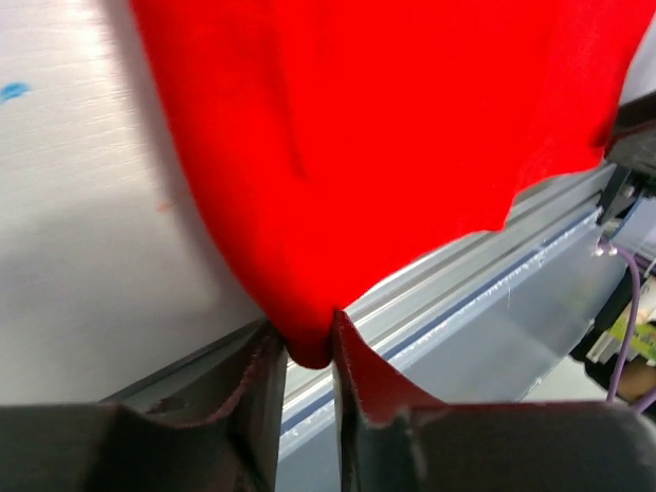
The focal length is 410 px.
farther from viewpoint the surface at (349,19) vs the surface at (589,472): surface at (349,19)
larger camera distance the surface at (5,231) or the surface at (91,344): surface at (91,344)
the surface at (210,131) range from camera (millimetres): 88
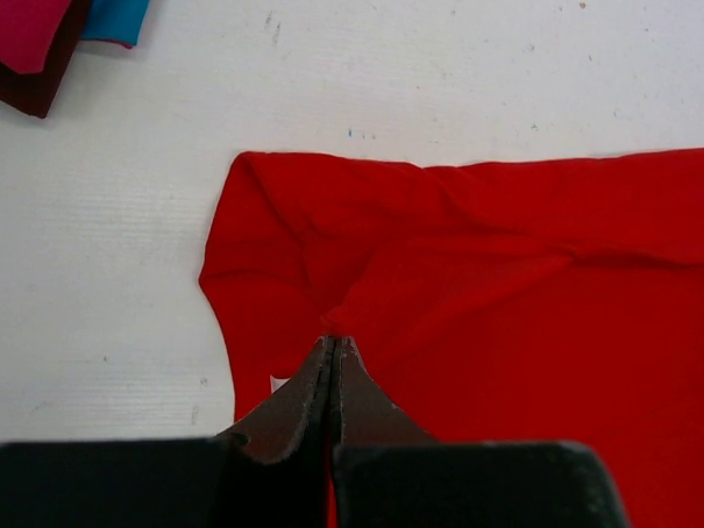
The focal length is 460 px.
farther from viewpoint the surface at (631,348) vs the surface at (349,220): surface at (631,348)
the surface at (327,293) range from camera (millimetres): 316
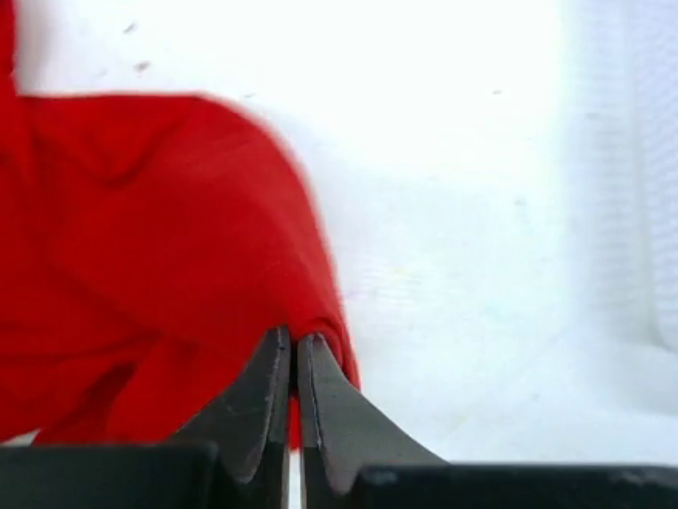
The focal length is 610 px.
farther from viewpoint the surface at (136,126) vs the surface at (596,302): surface at (596,302)
the surface at (607,104) range from camera (millimetres): 467
